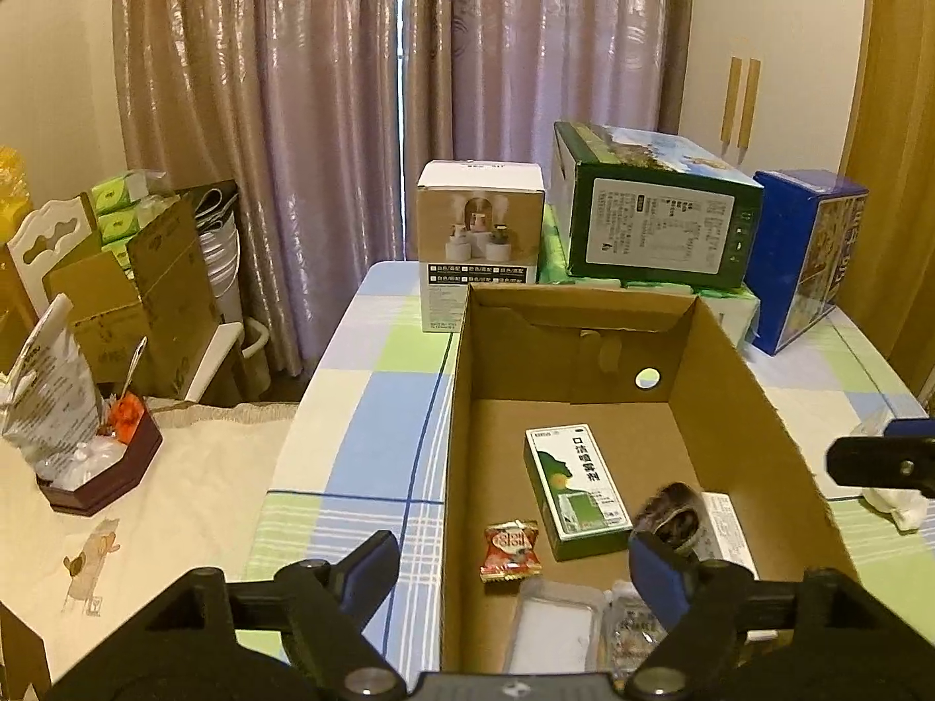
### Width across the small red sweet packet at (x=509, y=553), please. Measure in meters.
0.034m

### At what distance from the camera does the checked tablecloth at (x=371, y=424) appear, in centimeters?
45.9cm

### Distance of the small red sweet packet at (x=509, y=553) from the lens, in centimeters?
33.5cm

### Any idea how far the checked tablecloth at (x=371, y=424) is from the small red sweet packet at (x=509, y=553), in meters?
0.202m

